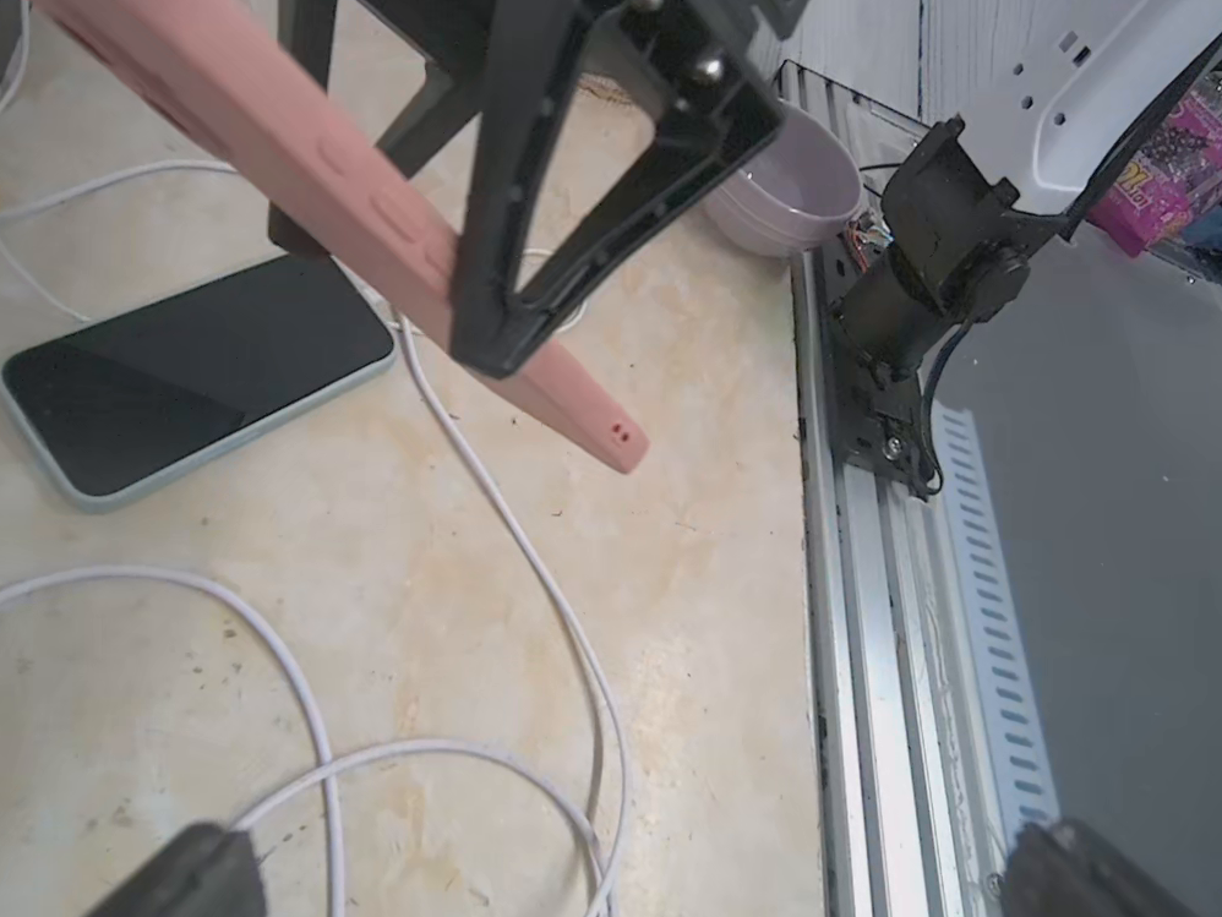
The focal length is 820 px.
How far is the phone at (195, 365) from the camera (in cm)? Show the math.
Real span ≈ 7.1 cm
Opposite edges: (163, 300), (236, 447)
Apparent span = √((236 − 163)² + (447 − 300)²) = 164 px
Depth = focal length × real span ÷ apparent span = 820 × 7.1 ÷ 164 = 35.5 cm
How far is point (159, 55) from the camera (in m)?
0.12
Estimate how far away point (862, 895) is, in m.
0.34
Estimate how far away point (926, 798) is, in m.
0.38
